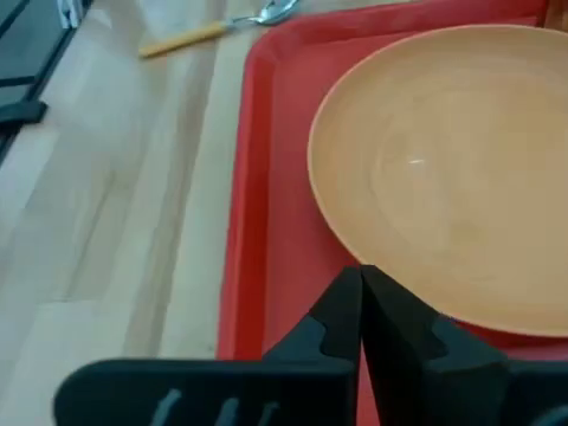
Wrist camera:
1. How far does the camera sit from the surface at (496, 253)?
Approximately 21.2 cm
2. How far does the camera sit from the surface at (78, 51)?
Approximately 43.8 cm
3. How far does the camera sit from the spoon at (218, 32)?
Approximately 40.8 cm
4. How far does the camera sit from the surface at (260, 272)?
Approximately 23.8 cm
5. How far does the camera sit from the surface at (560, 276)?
Approximately 19.4 cm
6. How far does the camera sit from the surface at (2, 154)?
Approximately 36.2 cm
